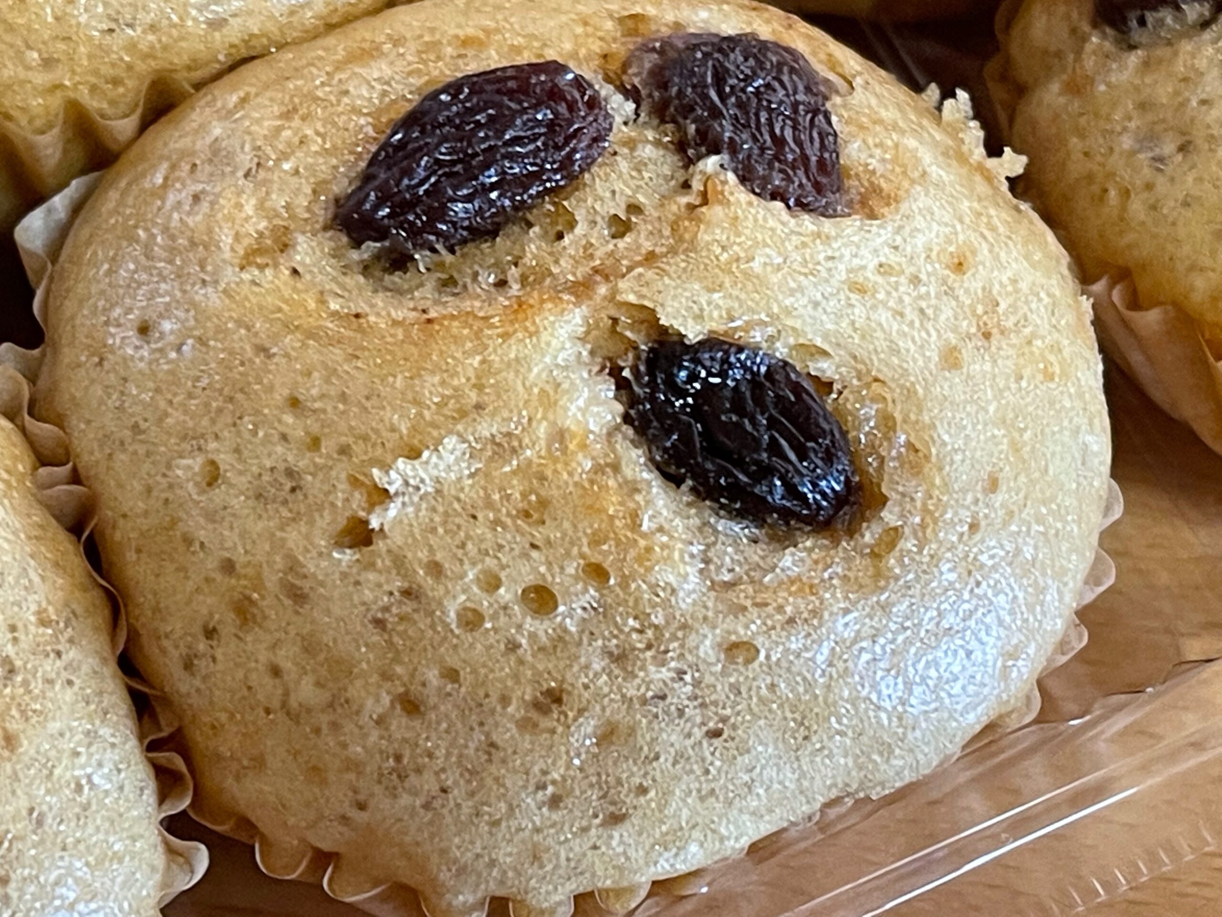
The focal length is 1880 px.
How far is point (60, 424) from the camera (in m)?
0.095
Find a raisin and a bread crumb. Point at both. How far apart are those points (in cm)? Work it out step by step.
Raisin: pixel (477, 158), depth: about 9.2 cm
Bread crumb: pixel (420, 478), depth: about 9.0 cm
Gap across the image: about 1.6 cm
Depth gap = 9.2 - 9.0 = 0.2 cm
Straight-line distance = sqrt(gap across the image^2 + depth gap^2) = sqrt(1.6^2 + 0.2^2) = 1.6 cm
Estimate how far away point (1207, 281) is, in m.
0.109
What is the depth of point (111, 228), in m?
0.097
